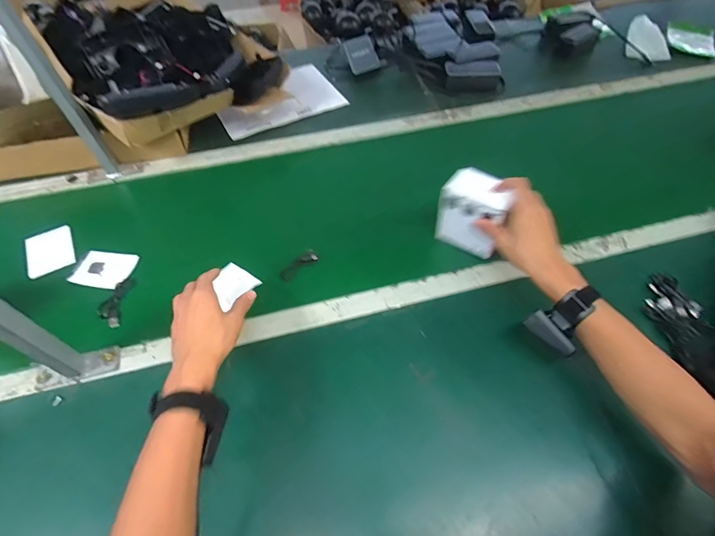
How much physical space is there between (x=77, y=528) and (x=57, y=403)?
165mm

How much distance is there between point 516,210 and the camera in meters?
0.57

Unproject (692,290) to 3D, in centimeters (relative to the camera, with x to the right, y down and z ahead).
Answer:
(50.8, 3.5, 59.0)

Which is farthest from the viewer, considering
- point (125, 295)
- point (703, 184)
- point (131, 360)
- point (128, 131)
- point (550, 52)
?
point (550, 52)

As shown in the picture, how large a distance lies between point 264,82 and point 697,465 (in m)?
0.93

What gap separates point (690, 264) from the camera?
2.064ft

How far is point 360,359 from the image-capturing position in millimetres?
560

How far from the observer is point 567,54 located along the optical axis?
1044mm

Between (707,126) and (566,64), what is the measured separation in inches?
14.81

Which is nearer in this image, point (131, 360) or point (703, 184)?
point (131, 360)

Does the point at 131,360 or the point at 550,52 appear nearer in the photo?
the point at 131,360

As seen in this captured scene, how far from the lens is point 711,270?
0.62 m

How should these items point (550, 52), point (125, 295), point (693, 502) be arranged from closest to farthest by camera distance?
point (693, 502)
point (125, 295)
point (550, 52)

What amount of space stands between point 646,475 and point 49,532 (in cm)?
67.8

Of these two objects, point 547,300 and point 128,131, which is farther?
point 128,131

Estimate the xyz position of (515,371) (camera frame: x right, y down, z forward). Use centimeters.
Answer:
(21.8, 14.3, 53.8)

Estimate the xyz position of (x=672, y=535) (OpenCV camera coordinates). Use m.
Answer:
(0.327, 0.278, 0.404)

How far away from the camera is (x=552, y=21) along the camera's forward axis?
1087mm

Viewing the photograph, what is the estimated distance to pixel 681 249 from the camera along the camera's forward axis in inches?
26.07

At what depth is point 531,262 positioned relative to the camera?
53.4 cm

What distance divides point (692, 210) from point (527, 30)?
0.69 meters

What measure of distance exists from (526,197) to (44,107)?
87.2 cm

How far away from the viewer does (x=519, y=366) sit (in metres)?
0.54
